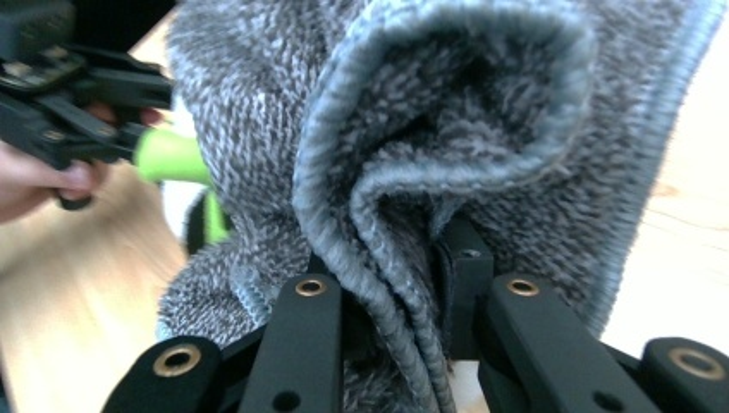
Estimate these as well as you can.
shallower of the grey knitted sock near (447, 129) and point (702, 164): The grey knitted sock near (447, 129).
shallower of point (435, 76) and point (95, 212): Point (435, 76).
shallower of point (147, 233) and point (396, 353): Point (396, 353).
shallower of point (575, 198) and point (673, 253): Point (575, 198).
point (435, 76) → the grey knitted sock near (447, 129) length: 1.0 cm.
